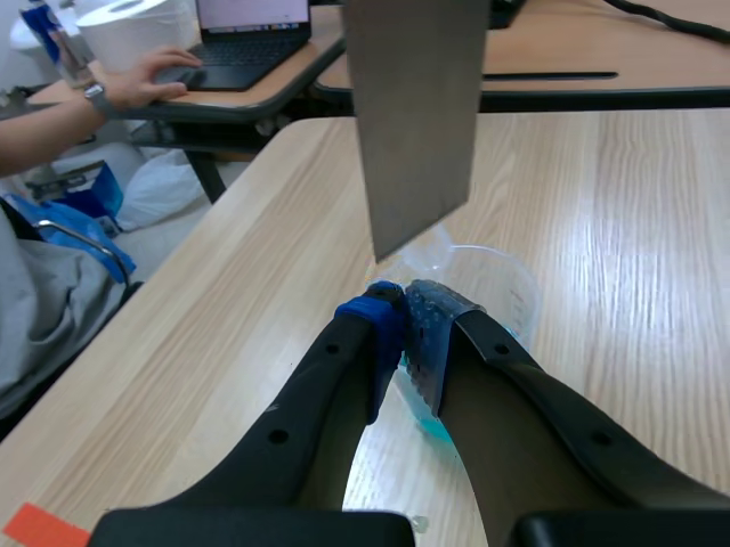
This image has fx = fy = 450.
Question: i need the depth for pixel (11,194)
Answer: about 159.9 cm

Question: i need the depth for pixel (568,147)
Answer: about 45.1 cm

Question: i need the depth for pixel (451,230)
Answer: about 40.2 cm

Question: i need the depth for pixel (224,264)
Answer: about 43.8 cm

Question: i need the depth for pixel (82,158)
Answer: about 198.3 cm

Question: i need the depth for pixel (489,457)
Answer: about 9.0 cm

